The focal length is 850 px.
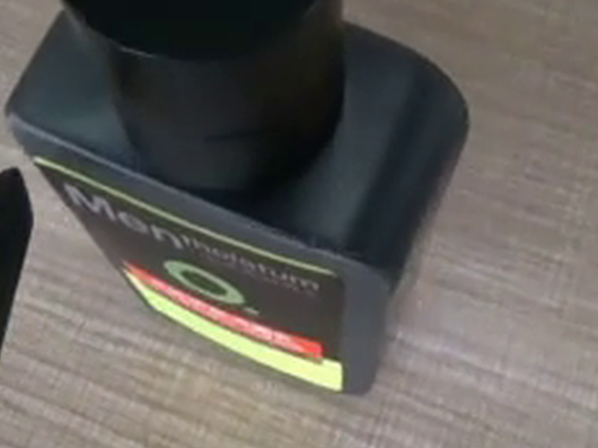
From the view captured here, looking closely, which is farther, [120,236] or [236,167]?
[120,236]

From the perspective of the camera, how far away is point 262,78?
9.2 cm

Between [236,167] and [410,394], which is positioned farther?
[410,394]

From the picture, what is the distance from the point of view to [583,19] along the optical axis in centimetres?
24.9

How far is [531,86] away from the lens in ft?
0.792

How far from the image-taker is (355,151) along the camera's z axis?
0.387ft

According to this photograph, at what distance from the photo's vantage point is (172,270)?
6.00 inches

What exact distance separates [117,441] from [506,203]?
0.118 meters

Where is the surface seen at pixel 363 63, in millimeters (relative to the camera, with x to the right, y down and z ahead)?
(9, -23, 123)

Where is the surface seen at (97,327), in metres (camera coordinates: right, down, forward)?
(-0.052, 0.027, 0.218)

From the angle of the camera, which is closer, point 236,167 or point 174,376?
point 236,167

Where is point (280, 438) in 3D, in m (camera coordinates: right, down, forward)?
(-0.004, 0.052, 0.207)

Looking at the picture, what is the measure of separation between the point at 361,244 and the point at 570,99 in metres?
0.147

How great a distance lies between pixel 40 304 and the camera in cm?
22.1

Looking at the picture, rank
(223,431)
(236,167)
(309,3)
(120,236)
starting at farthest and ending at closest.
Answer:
(223,431)
(120,236)
(236,167)
(309,3)

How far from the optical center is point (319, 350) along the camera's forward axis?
0.167 m

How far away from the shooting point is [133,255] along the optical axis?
0.156 meters

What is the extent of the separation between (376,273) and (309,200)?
14 mm

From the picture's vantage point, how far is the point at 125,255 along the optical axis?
0.524 feet

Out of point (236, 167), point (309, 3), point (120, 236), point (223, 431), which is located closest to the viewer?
point (309, 3)

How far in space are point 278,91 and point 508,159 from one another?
15.0 cm

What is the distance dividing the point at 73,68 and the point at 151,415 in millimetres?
113
